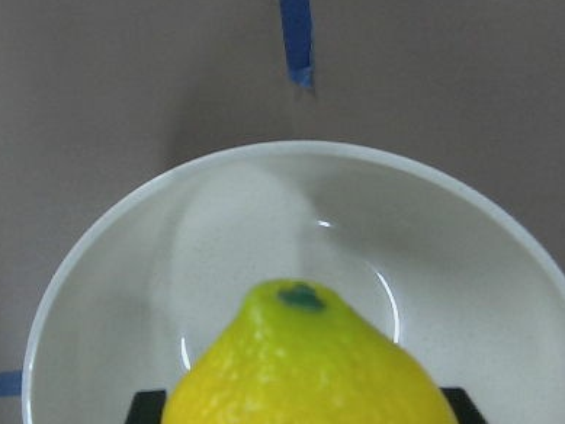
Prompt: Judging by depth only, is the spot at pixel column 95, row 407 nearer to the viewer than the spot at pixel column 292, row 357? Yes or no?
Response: No.

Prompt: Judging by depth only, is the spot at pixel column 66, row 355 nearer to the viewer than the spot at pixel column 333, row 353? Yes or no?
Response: No.

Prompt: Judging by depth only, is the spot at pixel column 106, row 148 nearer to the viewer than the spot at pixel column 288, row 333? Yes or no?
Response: No.

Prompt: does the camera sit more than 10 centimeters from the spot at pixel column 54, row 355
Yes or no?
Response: Yes.

